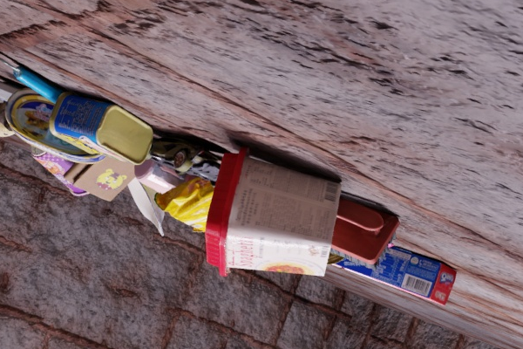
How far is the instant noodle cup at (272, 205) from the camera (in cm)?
82.9
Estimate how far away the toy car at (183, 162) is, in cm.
97.6
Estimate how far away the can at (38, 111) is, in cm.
105.9
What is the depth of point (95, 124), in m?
0.939
